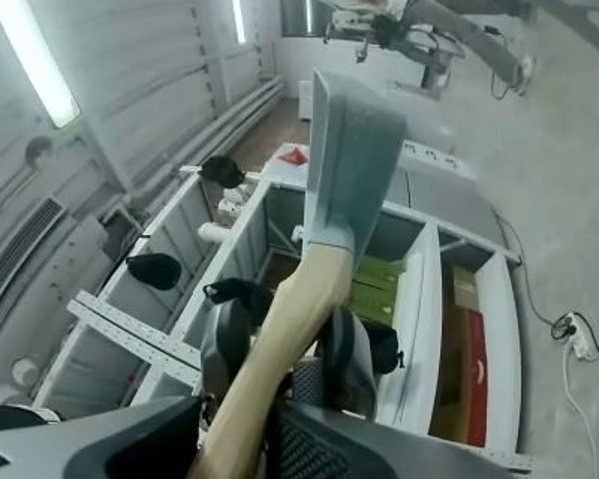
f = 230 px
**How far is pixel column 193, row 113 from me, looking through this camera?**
Close to 254.5cm.

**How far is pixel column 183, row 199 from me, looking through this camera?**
Close to 120.3cm.

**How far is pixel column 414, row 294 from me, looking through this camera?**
Close to 97.5cm.

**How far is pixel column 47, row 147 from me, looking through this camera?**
Close to 77.4cm.

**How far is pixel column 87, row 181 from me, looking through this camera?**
Close to 137.3cm.

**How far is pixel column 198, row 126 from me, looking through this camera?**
Close to 270.2cm.

